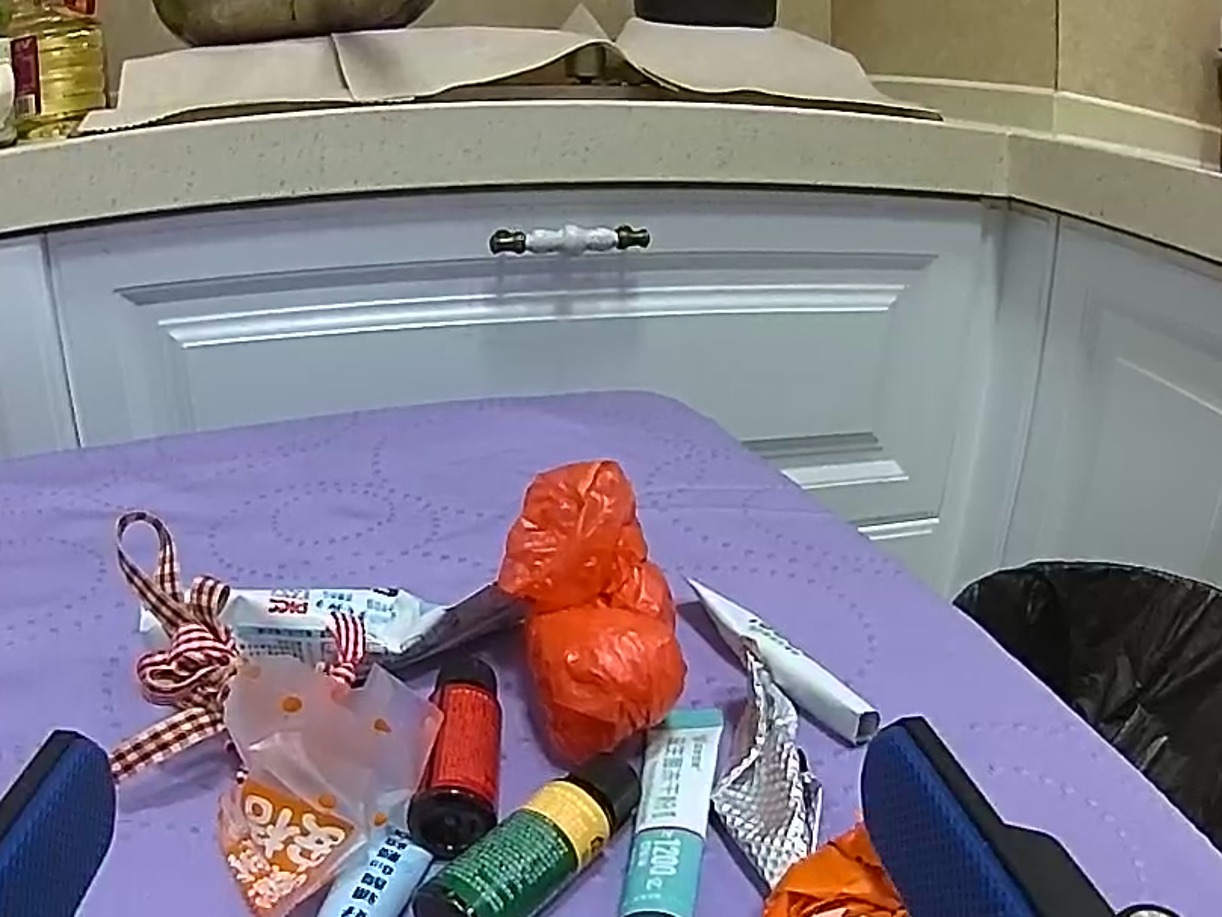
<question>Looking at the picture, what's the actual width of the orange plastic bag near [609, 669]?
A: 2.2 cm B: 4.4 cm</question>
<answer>B: 4.4 cm</answer>
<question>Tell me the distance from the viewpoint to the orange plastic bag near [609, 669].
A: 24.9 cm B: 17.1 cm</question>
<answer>A: 24.9 cm</answer>
